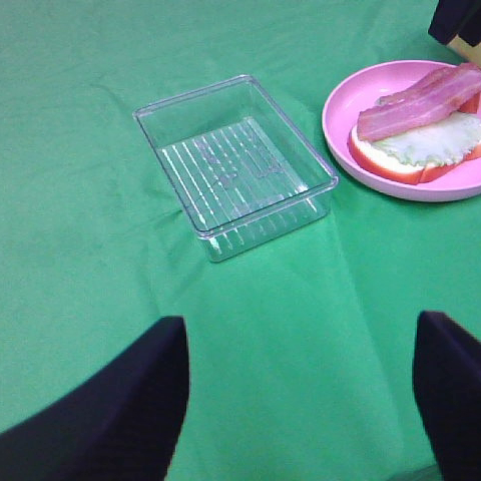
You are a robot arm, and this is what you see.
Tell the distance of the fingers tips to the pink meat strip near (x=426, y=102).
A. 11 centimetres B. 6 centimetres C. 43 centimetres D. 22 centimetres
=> C
